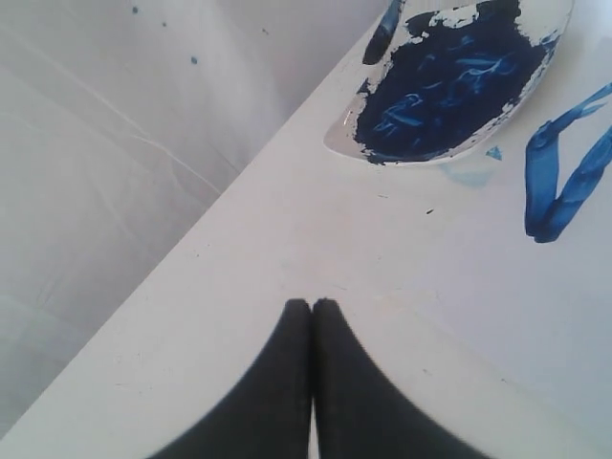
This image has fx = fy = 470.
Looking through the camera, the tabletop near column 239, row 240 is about 59.4 cm away.
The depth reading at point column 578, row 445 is 25.1 cm.
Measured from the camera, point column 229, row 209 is 66.6 cm away.
